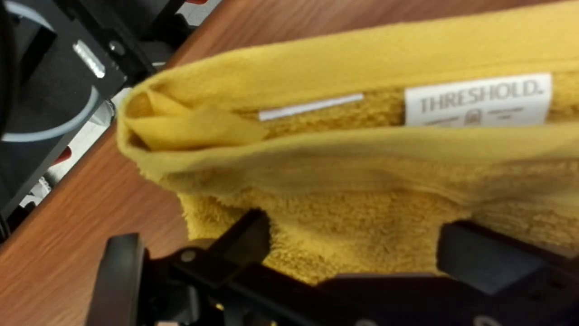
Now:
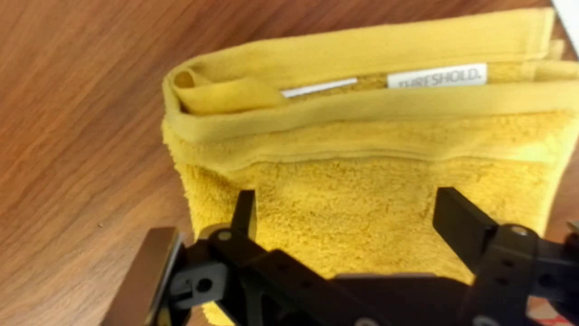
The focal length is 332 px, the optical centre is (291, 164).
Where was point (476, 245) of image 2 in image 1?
on the gripper
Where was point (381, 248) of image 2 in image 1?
out of view
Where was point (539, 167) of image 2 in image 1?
out of view
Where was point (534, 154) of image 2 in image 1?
out of view
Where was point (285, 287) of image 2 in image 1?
on the gripper
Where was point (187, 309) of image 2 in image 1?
on the gripper
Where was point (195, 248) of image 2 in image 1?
on the gripper
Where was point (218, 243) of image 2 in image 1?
on the gripper
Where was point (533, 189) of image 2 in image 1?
out of view
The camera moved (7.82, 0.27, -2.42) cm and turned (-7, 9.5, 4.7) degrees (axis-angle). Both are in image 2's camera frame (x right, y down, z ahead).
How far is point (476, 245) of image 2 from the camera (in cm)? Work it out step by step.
Match in image 1: it moves with the camera, so can't triangulate
Estimated depth ≈ 12.8 cm
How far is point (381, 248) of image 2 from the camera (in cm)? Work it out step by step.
Match in image 1: out of view, so can't triangulate
Estimated depth ≈ 17.9 cm
